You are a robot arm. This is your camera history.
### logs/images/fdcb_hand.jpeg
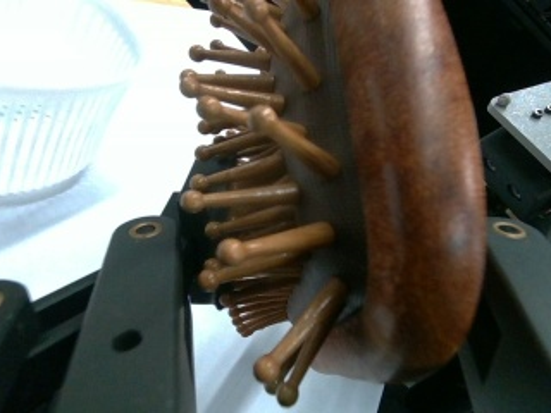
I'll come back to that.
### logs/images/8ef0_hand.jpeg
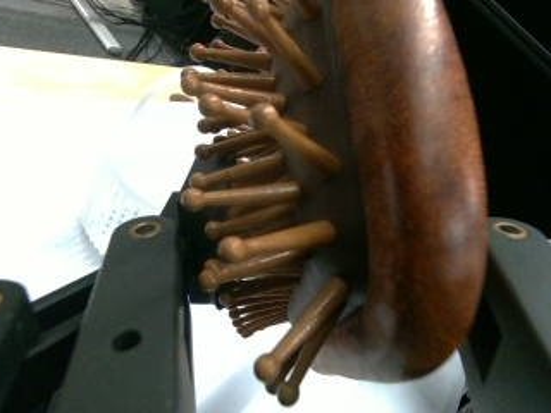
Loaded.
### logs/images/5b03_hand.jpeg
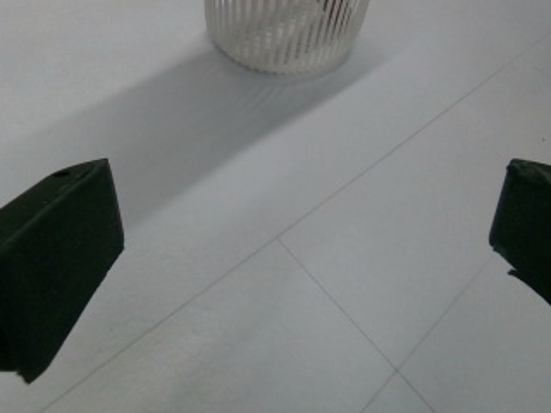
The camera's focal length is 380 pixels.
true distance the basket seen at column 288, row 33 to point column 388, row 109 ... 9.3 centimetres
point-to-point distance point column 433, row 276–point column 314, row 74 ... 17.0 centimetres
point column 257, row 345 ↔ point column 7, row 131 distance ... 19.1 centimetres
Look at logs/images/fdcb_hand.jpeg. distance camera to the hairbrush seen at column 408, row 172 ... 5.4 centimetres
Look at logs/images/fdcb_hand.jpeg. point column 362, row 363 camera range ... 7.1 centimetres
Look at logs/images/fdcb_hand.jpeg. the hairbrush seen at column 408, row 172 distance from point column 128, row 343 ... 5.0 centimetres
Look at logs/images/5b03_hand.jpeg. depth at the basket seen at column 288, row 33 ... 24.6 centimetres
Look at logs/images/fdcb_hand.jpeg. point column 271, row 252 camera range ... 7.2 centimetres
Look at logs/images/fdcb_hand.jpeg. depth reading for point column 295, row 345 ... 6.9 centimetres
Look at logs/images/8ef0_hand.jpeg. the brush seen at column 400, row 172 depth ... 5.6 centimetres
